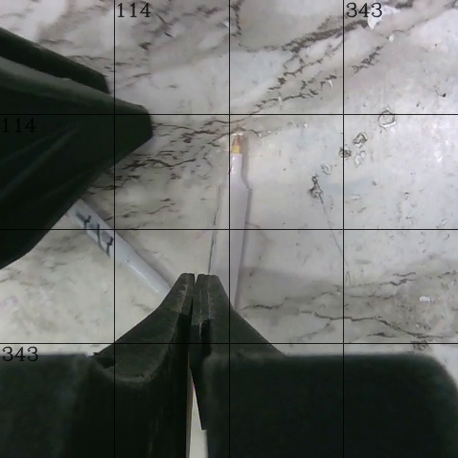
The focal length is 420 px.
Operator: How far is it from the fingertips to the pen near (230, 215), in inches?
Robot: Approx. 1.4 inches
